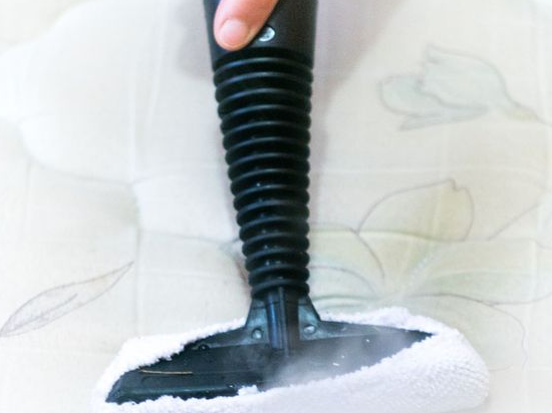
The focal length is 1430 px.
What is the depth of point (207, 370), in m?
0.551
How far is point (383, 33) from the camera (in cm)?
62.7
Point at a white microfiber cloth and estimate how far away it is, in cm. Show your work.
Location: (302, 402)
Edges: (93, 410), (483, 370)
Size in pixels = √((483 - 93)² + (410 - 370)²) = 392 px
True size ≈ 14.7 cm
Depth = focal length × true size / size in pixels = 1430 × 14.7 / 392 = 53.6 cm
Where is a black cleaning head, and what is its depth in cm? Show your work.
Location: (264, 357)
Edges: (112, 388), (426, 333)
Size in pixels = √((426 - 112)² + (388 - 333)²) = 319 px
True size ≈ 12.2 cm
Depth = focal length × true size / size in pixels = 1430 × 12.2 / 319 = 54.7 cm
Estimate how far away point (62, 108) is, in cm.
61.1
